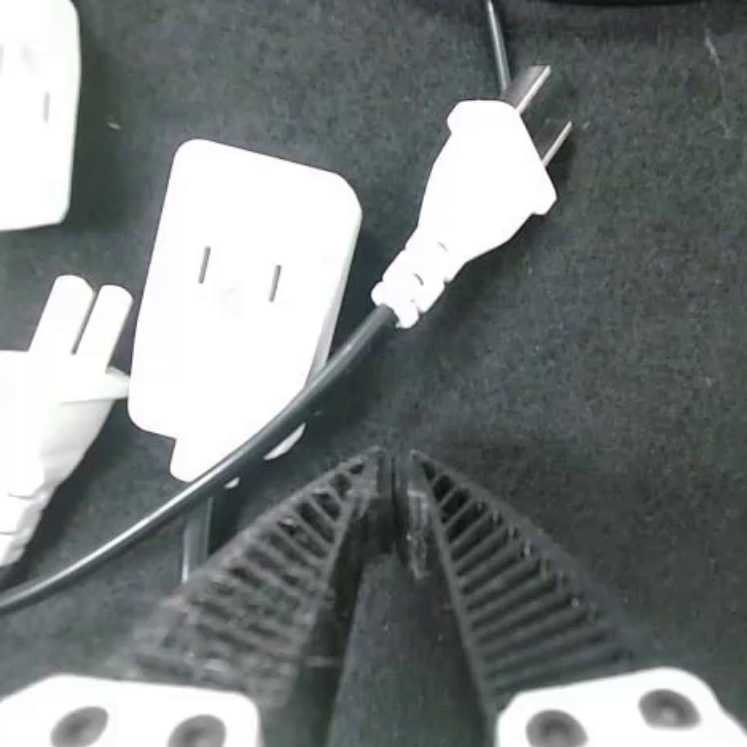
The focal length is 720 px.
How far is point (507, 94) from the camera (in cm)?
13.5
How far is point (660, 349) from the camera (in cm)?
13.7
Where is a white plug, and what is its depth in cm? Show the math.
Location: (255, 239)
Opposite edges: (198, 475), (275, 158)
Apparent size = √((275 - 198)² + (475 - 158)²) = 326 px
Real size ≈ 5.4 cm
Depth = focal length · real size / apparent size = 720 · 5.4 / 326 = 11.9 cm
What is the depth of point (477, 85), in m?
0.14
